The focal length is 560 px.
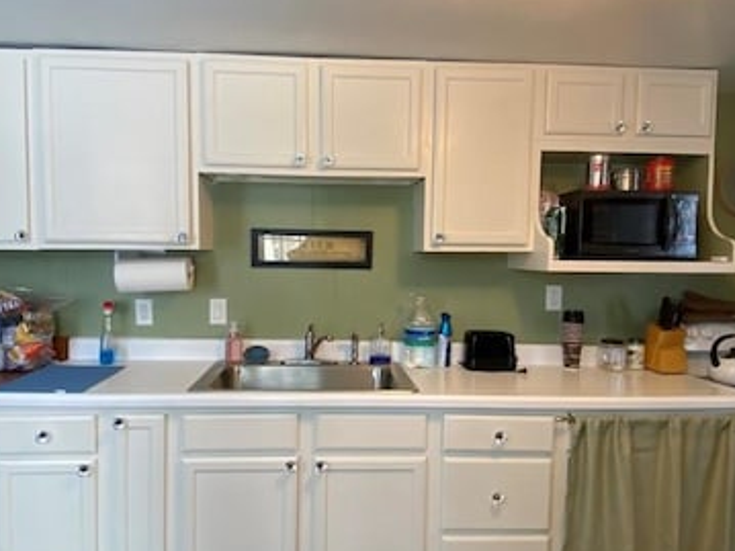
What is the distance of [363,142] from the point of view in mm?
2251

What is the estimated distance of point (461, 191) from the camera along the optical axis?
7.59 ft

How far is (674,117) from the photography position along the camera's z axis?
2349 mm

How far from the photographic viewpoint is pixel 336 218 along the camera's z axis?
2.58m

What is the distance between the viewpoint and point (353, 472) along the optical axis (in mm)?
2023

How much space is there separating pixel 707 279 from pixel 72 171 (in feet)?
9.37

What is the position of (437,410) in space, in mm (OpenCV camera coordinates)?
(250, 491, 2033)

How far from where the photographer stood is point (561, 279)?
2.67 m

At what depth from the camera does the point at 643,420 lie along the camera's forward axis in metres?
2.05

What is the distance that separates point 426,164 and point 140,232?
3.87 ft

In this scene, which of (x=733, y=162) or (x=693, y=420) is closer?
(x=693, y=420)

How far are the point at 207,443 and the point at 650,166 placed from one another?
2101 millimetres

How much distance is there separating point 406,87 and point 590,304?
1341 millimetres

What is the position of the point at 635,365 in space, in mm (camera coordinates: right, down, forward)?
(1228, 415, 2588)

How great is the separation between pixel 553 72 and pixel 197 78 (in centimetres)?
143

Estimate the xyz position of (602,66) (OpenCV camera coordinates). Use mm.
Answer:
(965, -857, 2334)

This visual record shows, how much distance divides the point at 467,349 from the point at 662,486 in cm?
89

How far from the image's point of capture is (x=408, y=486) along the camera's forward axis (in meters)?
2.04

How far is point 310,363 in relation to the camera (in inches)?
98.7

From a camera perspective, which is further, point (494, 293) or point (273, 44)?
point (494, 293)
